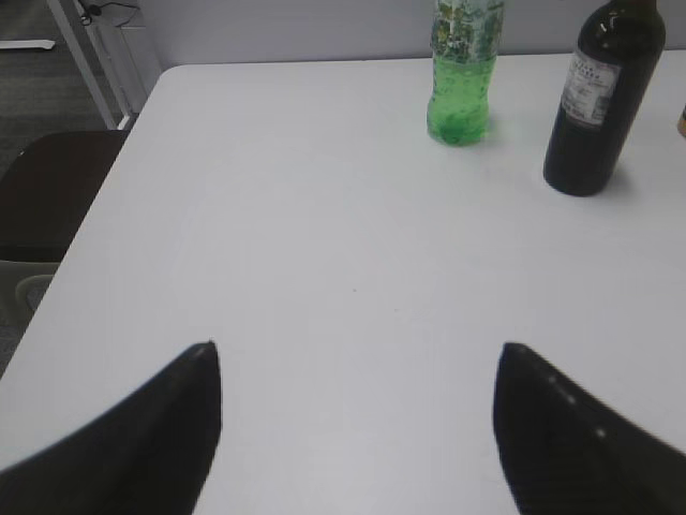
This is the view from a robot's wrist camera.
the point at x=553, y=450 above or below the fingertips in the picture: below
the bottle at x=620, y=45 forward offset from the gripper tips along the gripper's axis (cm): 31
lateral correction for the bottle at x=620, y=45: right
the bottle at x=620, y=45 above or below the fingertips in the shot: above
